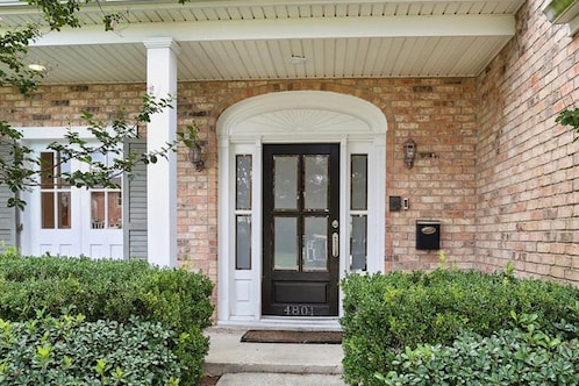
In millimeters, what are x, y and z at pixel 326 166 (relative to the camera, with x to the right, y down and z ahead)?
(396, -278, 4570)

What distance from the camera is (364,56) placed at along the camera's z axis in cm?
385

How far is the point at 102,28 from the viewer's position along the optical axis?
11.6 feet

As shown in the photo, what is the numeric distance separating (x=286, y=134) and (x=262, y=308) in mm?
1889

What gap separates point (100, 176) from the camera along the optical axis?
2130 millimetres

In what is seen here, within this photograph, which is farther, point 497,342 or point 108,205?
point 108,205

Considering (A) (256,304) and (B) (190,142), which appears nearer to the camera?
(B) (190,142)

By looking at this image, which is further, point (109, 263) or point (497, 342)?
point (109, 263)

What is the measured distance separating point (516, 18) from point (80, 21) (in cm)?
341

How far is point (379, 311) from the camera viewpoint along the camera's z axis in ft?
7.36

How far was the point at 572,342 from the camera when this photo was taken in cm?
193

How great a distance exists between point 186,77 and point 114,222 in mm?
1780

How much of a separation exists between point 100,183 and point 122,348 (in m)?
0.87

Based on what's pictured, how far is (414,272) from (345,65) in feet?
7.12

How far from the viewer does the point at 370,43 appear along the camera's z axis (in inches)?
141

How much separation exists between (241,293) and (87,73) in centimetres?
275

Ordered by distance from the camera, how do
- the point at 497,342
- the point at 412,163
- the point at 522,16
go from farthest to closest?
the point at 412,163, the point at 522,16, the point at 497,342

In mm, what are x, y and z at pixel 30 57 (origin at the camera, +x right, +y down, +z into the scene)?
(-2362, -1235, 4006)

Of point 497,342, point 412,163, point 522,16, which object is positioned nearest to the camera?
point 497,342

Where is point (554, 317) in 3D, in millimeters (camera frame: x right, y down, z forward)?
(1384, 654, 2170)

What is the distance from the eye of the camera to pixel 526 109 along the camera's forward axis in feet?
10.3

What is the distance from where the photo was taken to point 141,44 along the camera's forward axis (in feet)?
11.9

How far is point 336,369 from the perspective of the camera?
10.5 feet
